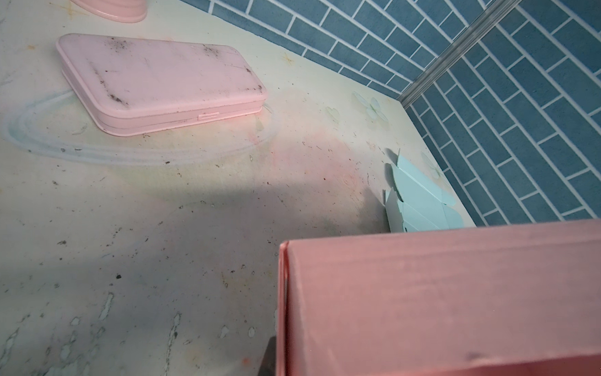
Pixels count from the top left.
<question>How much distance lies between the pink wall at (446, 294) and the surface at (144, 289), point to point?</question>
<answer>18.7 cm.</answer>
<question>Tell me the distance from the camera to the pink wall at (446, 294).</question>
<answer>6.3 cm.</answer>
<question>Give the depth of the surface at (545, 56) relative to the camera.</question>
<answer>60.7 cm.</answer>
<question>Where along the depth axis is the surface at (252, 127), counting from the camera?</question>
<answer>32.1 cm.</answer>
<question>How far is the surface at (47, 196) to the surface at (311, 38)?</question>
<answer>55.1 cm.</answer>
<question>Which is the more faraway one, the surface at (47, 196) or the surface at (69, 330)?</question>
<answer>The surface at (47, 196).</answer>
